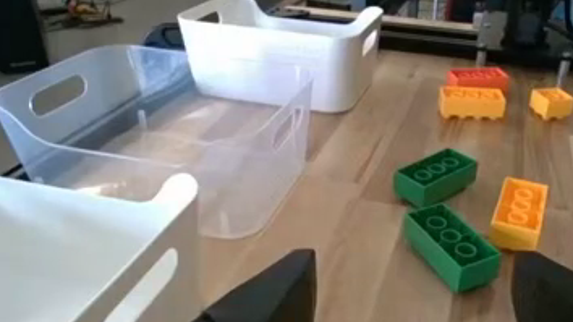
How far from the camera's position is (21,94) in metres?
0.411

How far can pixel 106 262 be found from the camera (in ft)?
1.110

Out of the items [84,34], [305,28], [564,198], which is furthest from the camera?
[84,34]

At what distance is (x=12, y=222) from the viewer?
352 mm

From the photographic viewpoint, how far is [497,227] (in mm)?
328

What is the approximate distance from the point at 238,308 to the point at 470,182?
359 mm

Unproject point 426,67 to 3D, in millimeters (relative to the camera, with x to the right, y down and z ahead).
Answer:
(181, -121, 664)

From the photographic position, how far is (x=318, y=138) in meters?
0.497

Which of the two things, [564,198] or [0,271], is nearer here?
[0,271]

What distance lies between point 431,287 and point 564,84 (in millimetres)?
419

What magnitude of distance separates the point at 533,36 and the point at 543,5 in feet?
0.129

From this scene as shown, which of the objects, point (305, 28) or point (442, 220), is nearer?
point (442, 220)

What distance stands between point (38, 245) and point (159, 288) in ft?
0.454

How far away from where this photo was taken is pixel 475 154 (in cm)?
45.6

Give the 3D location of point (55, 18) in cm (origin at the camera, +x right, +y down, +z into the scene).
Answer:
(-152.2, -95.2, 387.2)

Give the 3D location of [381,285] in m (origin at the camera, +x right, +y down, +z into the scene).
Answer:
(0.059, 0.077, 0.317)

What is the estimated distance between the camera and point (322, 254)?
13.66 inches

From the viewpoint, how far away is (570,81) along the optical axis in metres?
0.606

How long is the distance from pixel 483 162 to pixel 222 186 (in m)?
0.235

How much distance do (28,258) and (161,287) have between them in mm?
144

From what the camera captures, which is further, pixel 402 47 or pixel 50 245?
pixel 402 47

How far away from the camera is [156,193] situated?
365 mm

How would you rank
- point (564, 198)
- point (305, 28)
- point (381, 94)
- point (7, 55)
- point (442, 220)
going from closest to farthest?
point (442, 220) < point (564, 198) < point (381, 94) < point (305, 28) < point (7, 55)
